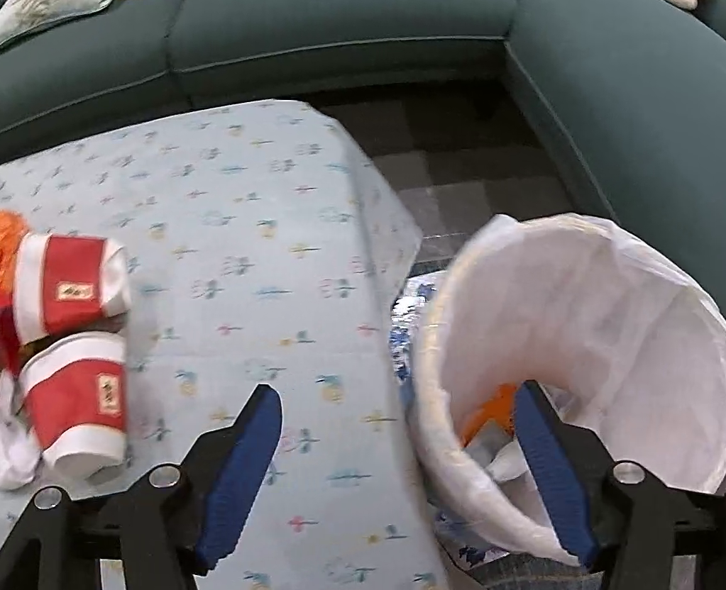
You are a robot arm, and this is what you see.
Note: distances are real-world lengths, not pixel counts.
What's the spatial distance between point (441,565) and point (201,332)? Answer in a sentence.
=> A straight line from point (441,565) to point (201,332) would be 22.0 cm long.
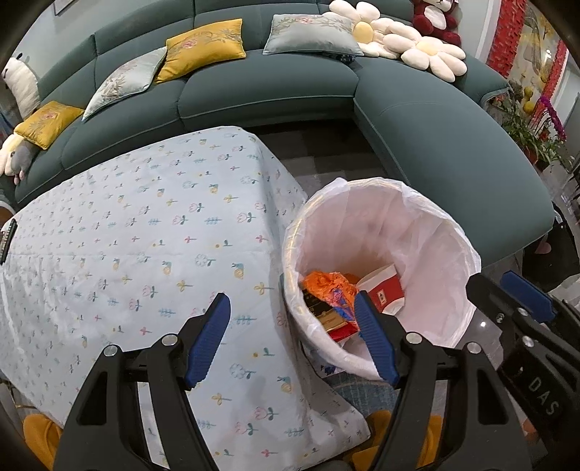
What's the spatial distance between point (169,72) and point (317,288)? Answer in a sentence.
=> A straight line from point (169,72) to point (317,288) would be 105.2 cm long.
